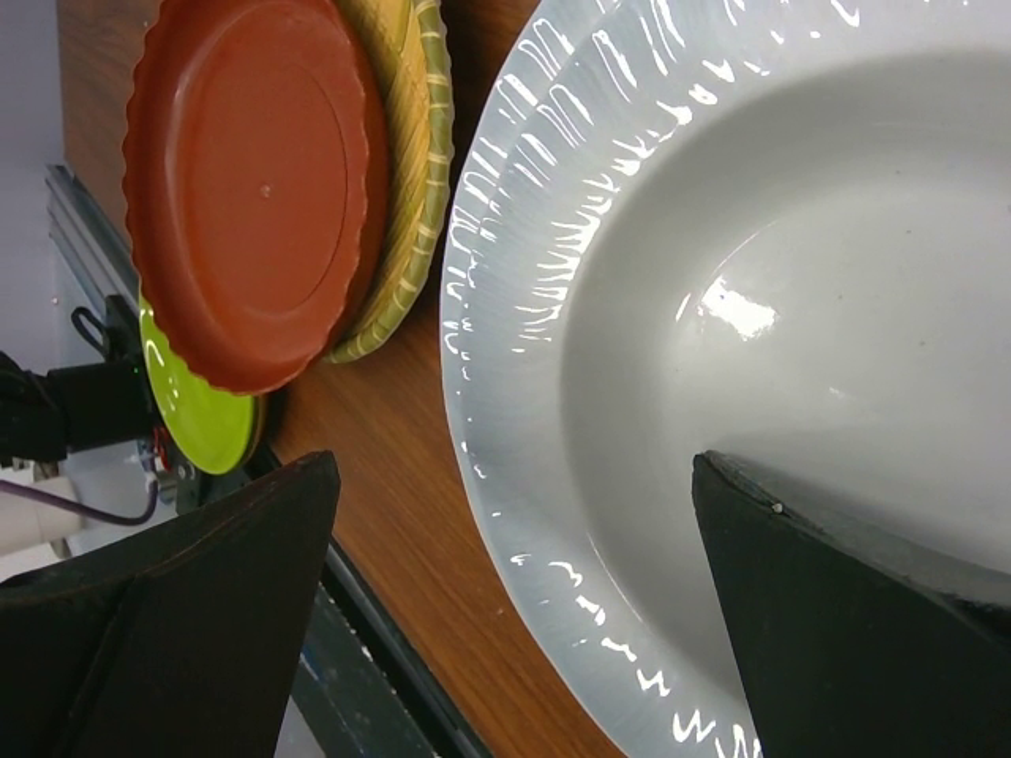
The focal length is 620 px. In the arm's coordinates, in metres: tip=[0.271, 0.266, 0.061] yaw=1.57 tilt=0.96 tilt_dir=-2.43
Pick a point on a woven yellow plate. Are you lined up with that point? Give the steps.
Woven yellow plate: pixel (402, 32)
Where the gripper would land if it went straight down: (543, 453)
Offset right in the image ≈ -0.079 m
Offset up in the image ≈ 0.120 m
Image right, in the arm's axes = (cos(yaw), sin(yaw)) = (cos(1.57), sin(1.57)) = (0.001, 1.000)
Image up, in the arm's axes = (-sin(yaw), cos(yaw)) = (-1.000, 0.001)
Move = offset right × image right + offset up × image up = -0.079 × (0.001, 1.000) + 0.120 × (-1.000, 0.001) = (-0.120, -0.079) m
Target = tip + move = (0.271, 0.266) + (-0.120, -0.079) = (0.151, 0.187) m
Distance to move = √((-0.120)² + (-0.079)²) = 0.144 m
Lined up (within 0.02 m)? 0.144 ≥ 0.02, so no
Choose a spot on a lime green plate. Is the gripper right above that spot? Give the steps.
Lime green plate: pixel (215, 425)
Where the gripper would land if it went straight down: (543, 453)
Offset right in the image ≈ -0.276 m
Offset up in the image ≈ -0.049 m (measured parallel to the ground, though from here the point appears above the landing spot)
Image right, in the arm's axes = (cos(yaw), sin(yaw)) = (cos(1.57), sin(1.57)) = (0.001, 1.000)
Image up, in the arm's axes = (-sin(yaw), cos(yaw)) = (-1.000, 0.001)
Move = offset right × image right + offset up × image up = -0.276 × (0.001, 1.000) + (-0.049) × (-1.000, 0.001) = (0.049, -0.276) m
Target = tip + move = (0.271, 0.266) + (0.049, -0.276) = (0.320, -0.010) m
Distance to move = √(0.049² + (-0.276)²) = 0.280 m
Lined up (within 0.02 m)? 0.280 ≥ 0.02, so no
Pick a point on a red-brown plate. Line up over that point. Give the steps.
Red-brown plate: pixel (255, 146)
Where the gripper would land if it went straight down: (543, 453)
Offset right in the image ≈ -0.181 m
Offset up in the image ≈ 0.096 m
Image right, in the arm's axes = (cos(yaw), sin(yaw)) = (cos(1.57), sin(1.57)) = (0.001, 1.000)
Image up, in the arm's axes = (-sin(yaw), cos(yaw)) = (-1.000, 0.001)
Move = offset right × image right + offset up × image up = -0.181 × (0.001, 1.000) + 0.096 × (-1.000, 0.001) = (-0.096, -0.181) m
Target = tip + move = (0.271, 0.266) + (-0.096, -0.181) = (0.175, 0.085) m
Distance to move = √((-0.096)² + (-0.181)²) = 0.205 m
Already lined up (within 0.02 m)? 0.205 ≥ 0.02, so no
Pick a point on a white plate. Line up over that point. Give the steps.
White plate: pixel (732, 221)
Where the gripper would land if it went straight down: (543, 453)
Offset right in the image ≈ 0.039 m
Offset up in the image ≈ 0.056 m
Image right, in the arm's axes = (cos(yaw), sin(yaw)) = (cos(1.57), sin(1.57)) = (0.001, 1.000)
Image up, in the arm's axes = (-sin(yaw), cos(yaw)) = (-1.000, 0.001)
Move = offset right × image right + offset up × image up = 0.039 × (0.001, 1.000) + 0.056 × (-1.000, 0.001) = (-0.056, 0.039) m
Target = tip + move = (0.271, 0.266) + (-0.056, 0.039) = (0.215, 0.305) m
Distance to move = √((-0.056)² + 0.039²) = 0.068 m
Already lined up (within 0.02 m)? 0.068 ≥ 0.02, so no
